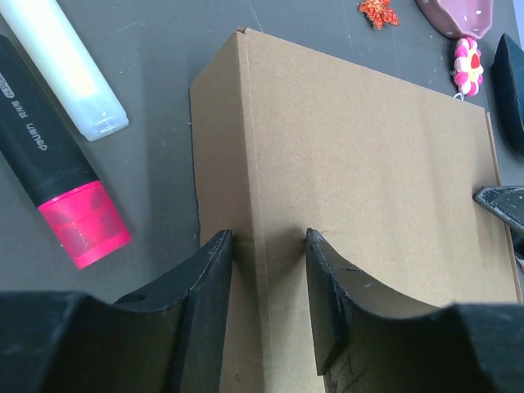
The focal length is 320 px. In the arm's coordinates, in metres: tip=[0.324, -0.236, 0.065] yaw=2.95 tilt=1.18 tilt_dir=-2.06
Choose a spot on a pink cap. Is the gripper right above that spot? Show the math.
Pink cap: at (83, 216)
Going straight down, the gripper lands at: (268, 238)
Gap right in the picture: about -0.074 m
Gap up in the picture: about 0.008 m
Picture right, in the arm's axes = (cos(yaw), sin(yaw)) = (cos(2.95), sin(2.95)) = (-0.982, 0.190)
Picture up, in the arm's axes = (-sin(yaw), cos(yaw)) = (-0.190, -0.982)
Move = gap right * picture right + gap up * picture up = -0.074 * (-0.982, 0.190) + 0.008 * (-0.190, -0.982) = (0.071, -0.022) m
Goal = tip + move = (0.324, -0.236) + (0.071, -0.022) = (0.395, -0.258) m
Length of the move = sqrt(0.071^2 + (-0.022)^2) = 0.074 m
Lined up (within 0.02 m)? 0.074 >= 0.02, so no
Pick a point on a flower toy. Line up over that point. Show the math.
Flower toy: at (468, 78)
Going straight down, the gripper lands at: (268, 238)
Gap right in the picture: about 0.311 m
Gap up in the picture: about 0.210 m
Picture right, in the arm's axes = (cos(yaw), sin(yaw)) = (cos(2.95), sin(2.95)) = (-0.982, 0.190)
Picture up, in the arm's axes = (-sin(yaw), cos(yaw)) = (-0.190, -0.982)
Move = gap right * picture right + gap up * picture up = 0.311 * (-0.982, 0.190) + 0.210 * (-0.190, -0.982) = (-0.345, -0.147) m
Goal = tip + move = (0.324, -0.236) + (-0.345, -0.147) = (-0.021, -0.383) m
Length of the move = sqrt((-0.345)^2 + (-0.147)^2) = 0.375 m
Lined up before the move (within 0.02 m)? 0.375 >= 0.02, so no
